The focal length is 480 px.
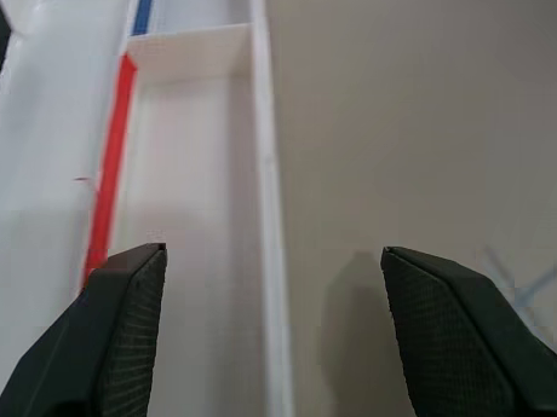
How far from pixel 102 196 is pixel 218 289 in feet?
0.13

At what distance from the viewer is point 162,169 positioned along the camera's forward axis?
0.13m

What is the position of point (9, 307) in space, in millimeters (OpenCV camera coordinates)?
(-65, 24, 111)

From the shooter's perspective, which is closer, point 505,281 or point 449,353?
point 449,353

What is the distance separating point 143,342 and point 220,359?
0.03 meters

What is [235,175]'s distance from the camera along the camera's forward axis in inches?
5.12

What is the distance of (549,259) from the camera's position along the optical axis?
0.11 metres

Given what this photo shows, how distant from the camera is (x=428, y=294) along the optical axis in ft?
0.27

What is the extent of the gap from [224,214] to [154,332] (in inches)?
1.72

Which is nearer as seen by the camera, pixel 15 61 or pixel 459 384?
pixel 459 384

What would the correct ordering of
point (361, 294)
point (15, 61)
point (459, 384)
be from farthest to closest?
point (15, 61) > point (361, 294) > point (459, 384)

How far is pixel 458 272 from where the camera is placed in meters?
0.08

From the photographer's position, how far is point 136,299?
2.89 inches

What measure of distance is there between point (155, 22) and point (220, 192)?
71 millimetres

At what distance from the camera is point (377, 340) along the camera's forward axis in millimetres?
100

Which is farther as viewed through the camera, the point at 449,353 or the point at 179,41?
the point at 179,41

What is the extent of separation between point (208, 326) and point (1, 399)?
0.05 m

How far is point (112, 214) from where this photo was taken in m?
0.12

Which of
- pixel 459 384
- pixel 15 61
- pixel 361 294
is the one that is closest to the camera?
pixel 459 384

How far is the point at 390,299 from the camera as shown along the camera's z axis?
0.10 meters

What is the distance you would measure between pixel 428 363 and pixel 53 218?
99 mm

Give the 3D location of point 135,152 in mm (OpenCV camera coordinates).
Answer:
(-41, -16, 136)

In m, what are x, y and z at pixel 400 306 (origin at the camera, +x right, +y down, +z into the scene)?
(0.024, 0.020, 0.097)
